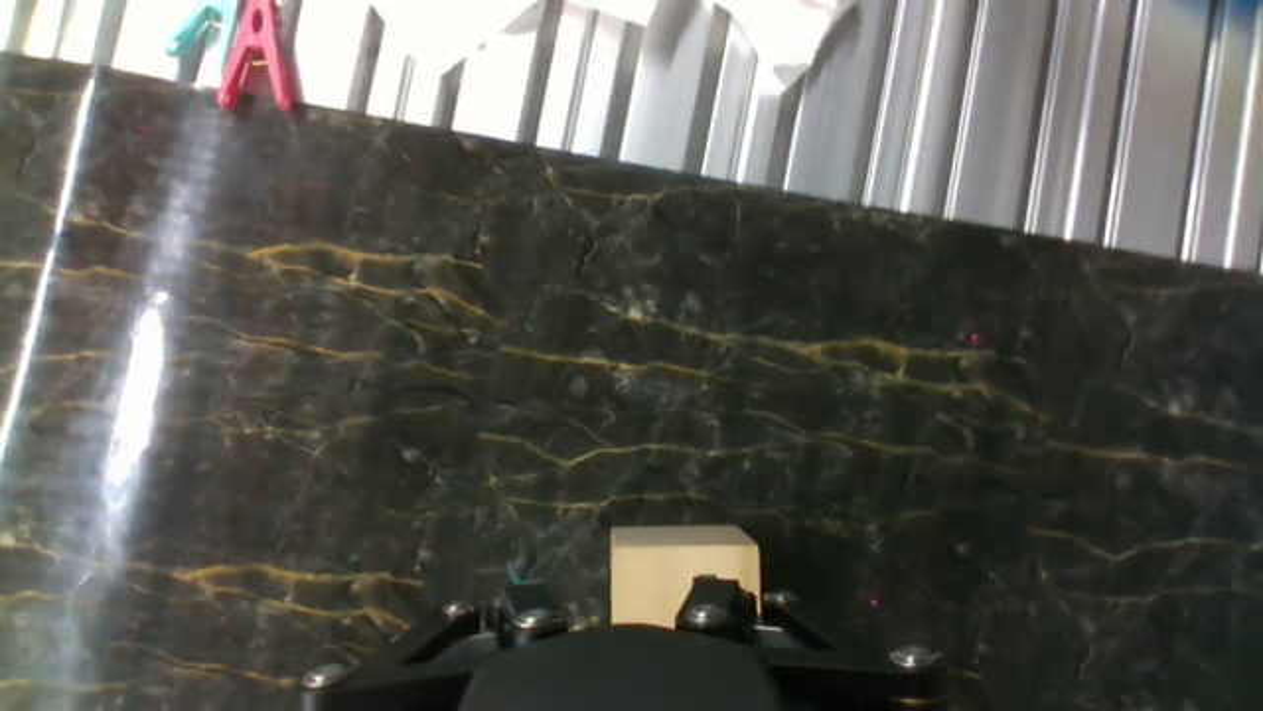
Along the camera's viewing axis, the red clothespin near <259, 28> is 16.0 inches out.
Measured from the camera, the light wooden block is 13.5 inches away.
